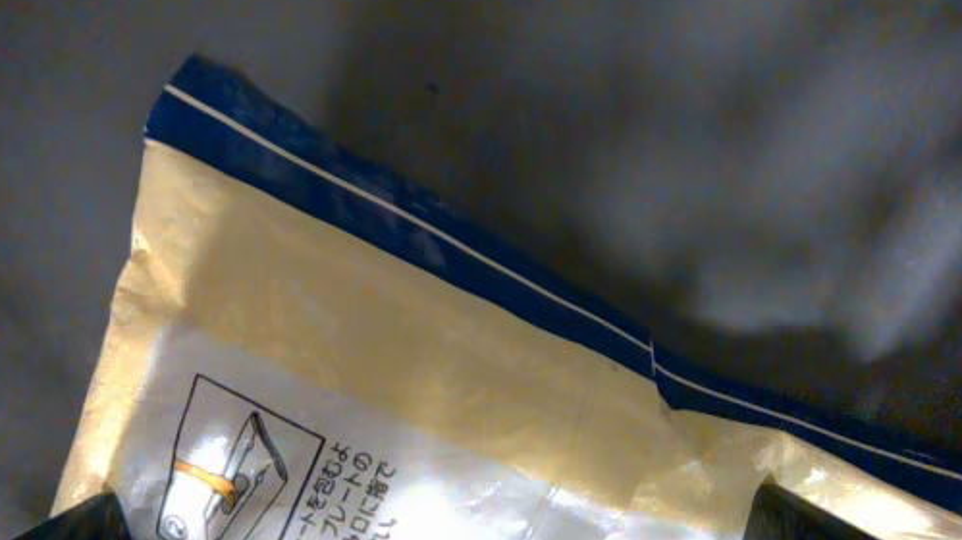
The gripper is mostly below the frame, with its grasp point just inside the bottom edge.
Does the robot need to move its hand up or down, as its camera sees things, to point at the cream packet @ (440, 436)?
up
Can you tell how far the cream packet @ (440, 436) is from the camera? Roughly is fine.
about 3 inches
